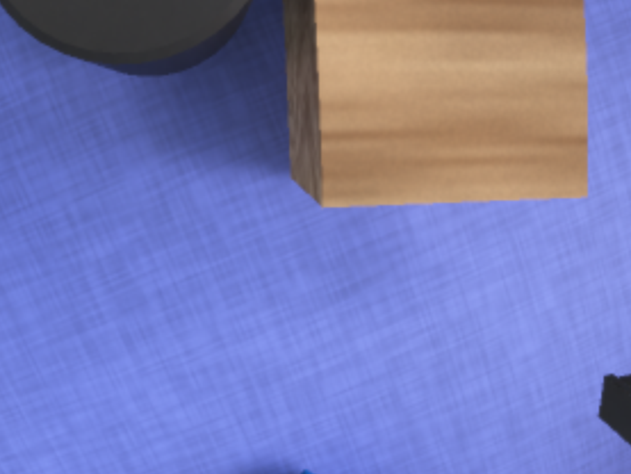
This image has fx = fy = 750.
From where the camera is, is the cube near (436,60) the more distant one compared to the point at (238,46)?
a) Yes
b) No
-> b
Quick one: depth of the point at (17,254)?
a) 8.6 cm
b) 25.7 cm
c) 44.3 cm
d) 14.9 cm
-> d
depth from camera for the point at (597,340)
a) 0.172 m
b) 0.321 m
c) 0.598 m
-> a
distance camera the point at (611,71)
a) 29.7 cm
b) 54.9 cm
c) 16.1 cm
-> c
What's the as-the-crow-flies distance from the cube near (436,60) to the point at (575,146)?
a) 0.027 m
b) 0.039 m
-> a
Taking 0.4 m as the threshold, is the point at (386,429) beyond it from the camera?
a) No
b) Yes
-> a
